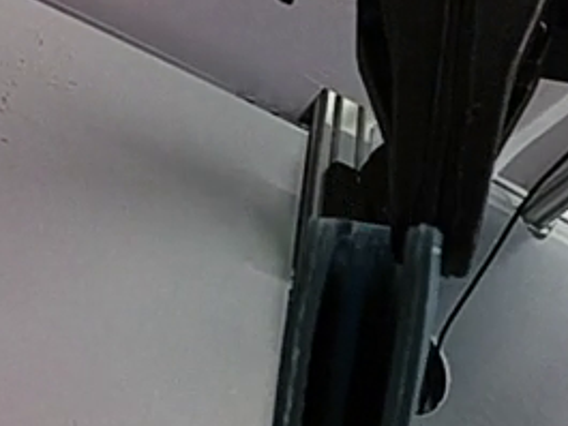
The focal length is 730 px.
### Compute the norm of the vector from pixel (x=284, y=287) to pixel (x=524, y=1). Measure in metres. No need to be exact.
0.52 metres

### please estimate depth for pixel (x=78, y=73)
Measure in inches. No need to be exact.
25 inches

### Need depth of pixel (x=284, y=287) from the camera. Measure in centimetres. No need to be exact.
63 centimetres

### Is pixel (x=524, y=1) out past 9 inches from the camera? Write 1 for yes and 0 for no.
0

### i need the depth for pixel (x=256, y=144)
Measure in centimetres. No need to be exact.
71 centimetres

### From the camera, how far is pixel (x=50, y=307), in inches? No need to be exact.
20 inches

